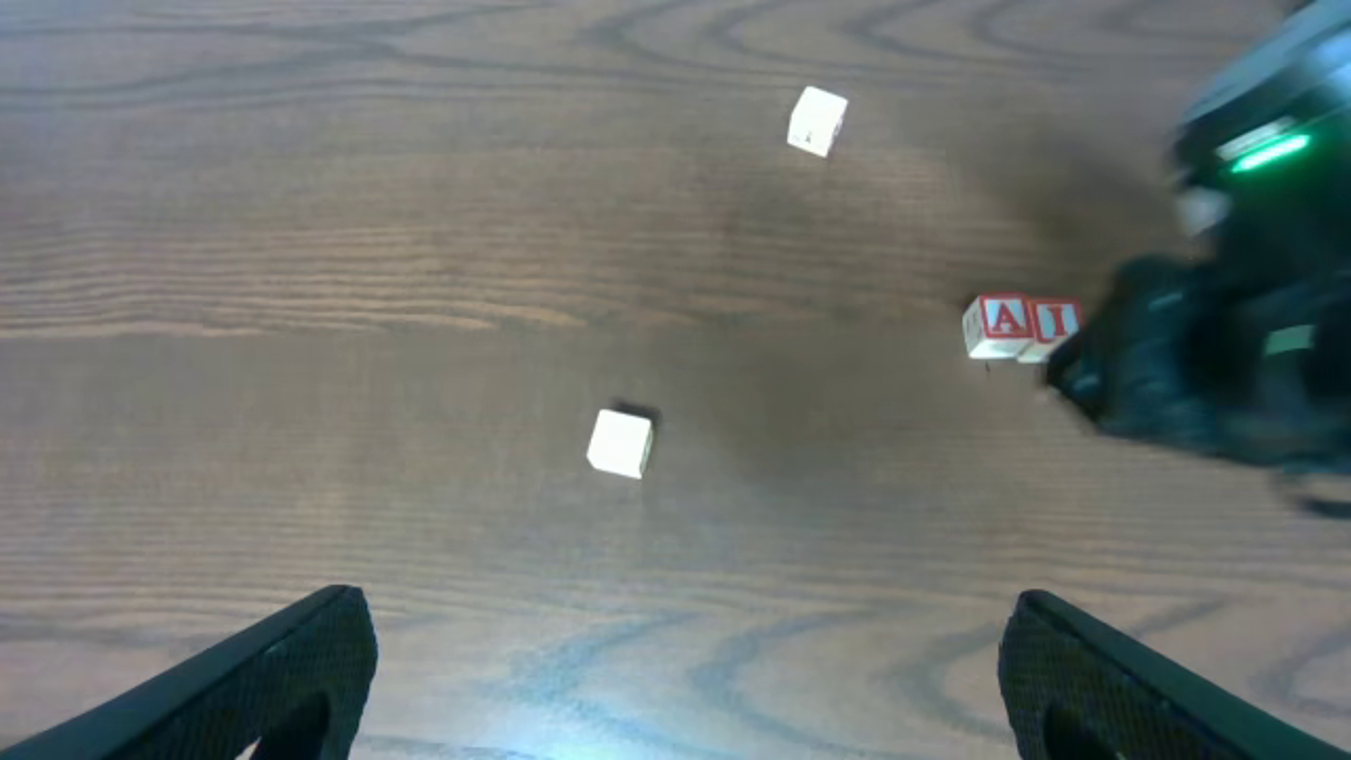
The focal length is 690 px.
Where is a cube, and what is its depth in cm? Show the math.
Location: (997, 324)
Edges: (997, 294), (997, 357)
Apparent size = 357 - 294 = 63 px
Actual size: about 3.9 cm
Distance = focal length * actual size / apparent size = 690 * 3.9 / 63 = 42.7 cm
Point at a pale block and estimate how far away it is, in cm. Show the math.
Location: (621, 435)
Edges: (613, 471), (627, 413)
Apparent size = sqrt((627 - 613)^2 + (471 - 413)^2) = 60 px
Actual size: about 3.4 cm
Distance = focal length * actual size / apparent size = 690 * 3.4 / 60 = 39.1 cm
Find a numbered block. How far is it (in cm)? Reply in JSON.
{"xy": [1058, 319], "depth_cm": 41.1}
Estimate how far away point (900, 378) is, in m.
0.434
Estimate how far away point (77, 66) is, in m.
0.548
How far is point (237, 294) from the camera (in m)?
0.471
